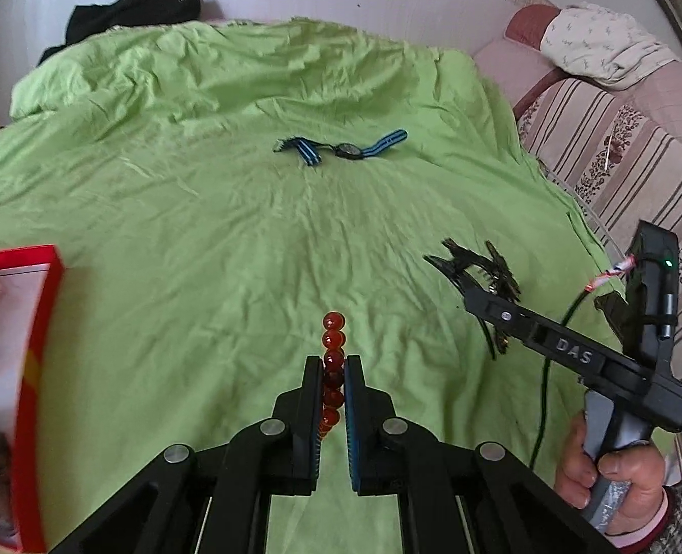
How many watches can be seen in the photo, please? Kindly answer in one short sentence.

There is one watch.

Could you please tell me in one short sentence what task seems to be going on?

Small accessories are being picked up from a bed with grippers.

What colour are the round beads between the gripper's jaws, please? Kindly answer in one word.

Red

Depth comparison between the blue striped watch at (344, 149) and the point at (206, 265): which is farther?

The blue striped watch at (344, 149).

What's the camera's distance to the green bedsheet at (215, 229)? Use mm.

294 millimeters.

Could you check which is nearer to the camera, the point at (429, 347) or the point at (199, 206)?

The point at (429, 347).

